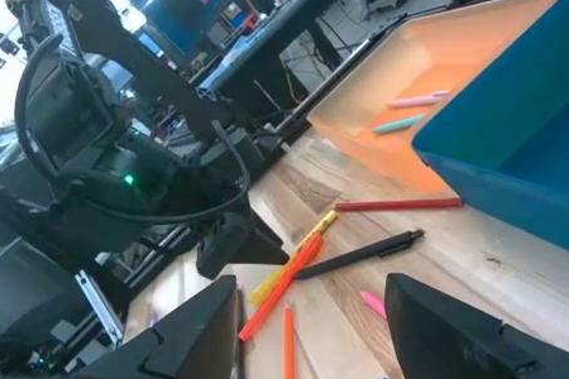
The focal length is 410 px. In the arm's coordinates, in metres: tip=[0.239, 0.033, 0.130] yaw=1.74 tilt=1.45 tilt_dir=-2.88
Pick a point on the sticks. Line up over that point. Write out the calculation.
Sticks: at (290, 374)
Going straight down, the gripper lands: below the image
Error right in the image ≈ -0.125 m
Error up in the image ≈ 0.142 m
Image right, in the arm's axes = (cos(yaw), sin(yaw)) = (cos(1.74), sin(1.74)) = (-0.168, 0.986)
Image up, in the arm's axes = (-sin(yaw), cos(yaw)) = (-0.986, -0.168)
Move = error right × image right + error up × image up = -0.125 × (-0.168, 0.986) + 0.142 × (-0.986, -0.168) = (-0.119, -0.147) m
Goal = tip + move = (0.239, 0.033) + (-0.119, -0.147) = (0.120, -0.114) m
Distance to move = √((-0.119)² + (-0.147)²) = 0.189 m
Lined up before moving (within 0.02 m)? 0.189 ≥ 0.02, so no
